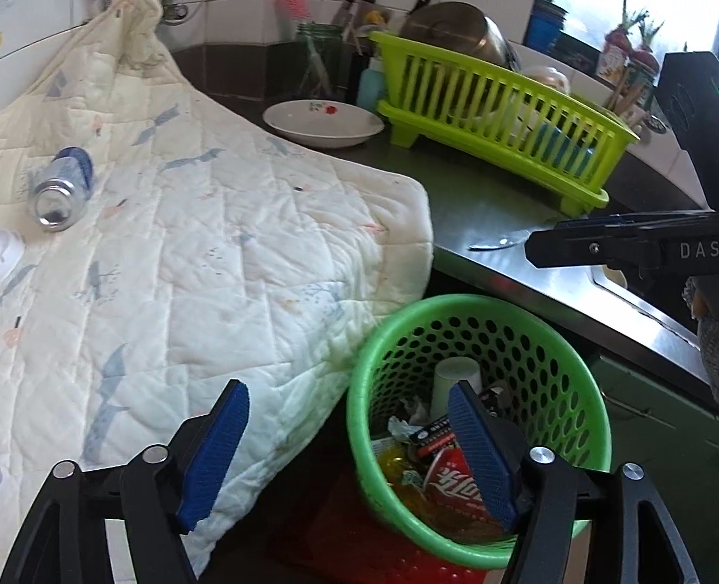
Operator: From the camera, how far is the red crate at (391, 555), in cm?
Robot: ~36.3 cm
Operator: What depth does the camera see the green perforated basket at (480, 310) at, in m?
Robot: ~0.353 m
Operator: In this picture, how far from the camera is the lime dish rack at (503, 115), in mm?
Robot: ~417 mm
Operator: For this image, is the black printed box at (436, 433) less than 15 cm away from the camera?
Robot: no
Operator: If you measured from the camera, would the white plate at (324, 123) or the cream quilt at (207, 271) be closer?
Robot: the cream quilt
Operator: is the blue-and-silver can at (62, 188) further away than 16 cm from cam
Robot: yes
